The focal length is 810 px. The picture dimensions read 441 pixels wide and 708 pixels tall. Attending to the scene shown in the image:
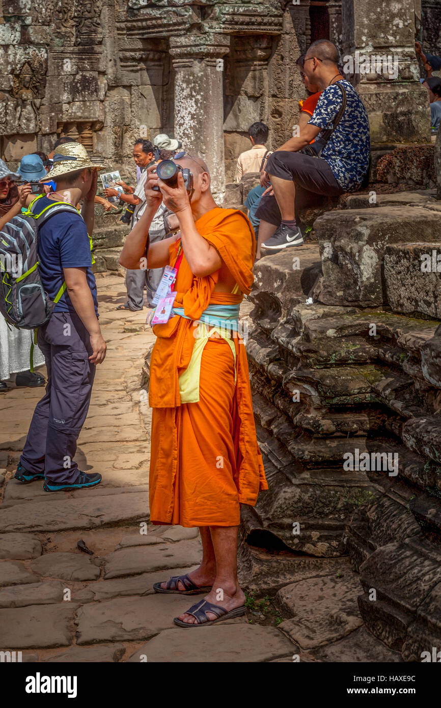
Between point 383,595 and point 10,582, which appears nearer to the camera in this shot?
point 383,595

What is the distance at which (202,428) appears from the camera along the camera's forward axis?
120 inches

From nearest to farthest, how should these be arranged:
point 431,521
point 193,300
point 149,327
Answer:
point 431,521 → point 193,300 → point 149,327

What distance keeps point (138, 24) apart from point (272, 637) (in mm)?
11847

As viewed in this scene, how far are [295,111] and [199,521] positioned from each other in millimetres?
11378

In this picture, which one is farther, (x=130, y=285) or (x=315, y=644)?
(x=130, y=285)

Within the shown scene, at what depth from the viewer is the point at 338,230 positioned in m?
3.77

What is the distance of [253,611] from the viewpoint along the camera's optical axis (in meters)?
3.17

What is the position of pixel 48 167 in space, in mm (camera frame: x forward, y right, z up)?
(6270, -1342, 1449)

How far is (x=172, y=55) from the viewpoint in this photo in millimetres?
12367

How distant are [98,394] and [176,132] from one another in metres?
6.95

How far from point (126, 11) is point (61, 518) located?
35.6 ft

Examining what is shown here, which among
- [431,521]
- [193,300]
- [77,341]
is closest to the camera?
[431,521]

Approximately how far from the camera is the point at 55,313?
15.0ft

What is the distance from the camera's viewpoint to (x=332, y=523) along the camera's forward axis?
3416 mm

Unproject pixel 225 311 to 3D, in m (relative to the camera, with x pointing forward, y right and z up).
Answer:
(3.20, 0.02, 0.17)

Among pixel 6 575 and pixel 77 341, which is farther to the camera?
pixel 77 341

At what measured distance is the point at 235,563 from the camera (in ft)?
10.3

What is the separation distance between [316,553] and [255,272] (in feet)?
6.22

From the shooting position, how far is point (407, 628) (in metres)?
2.51

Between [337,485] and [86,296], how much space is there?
1.81 meters

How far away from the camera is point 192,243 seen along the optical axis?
300 cm

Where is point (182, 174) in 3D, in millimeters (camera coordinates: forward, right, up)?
(3076, -145, 686)
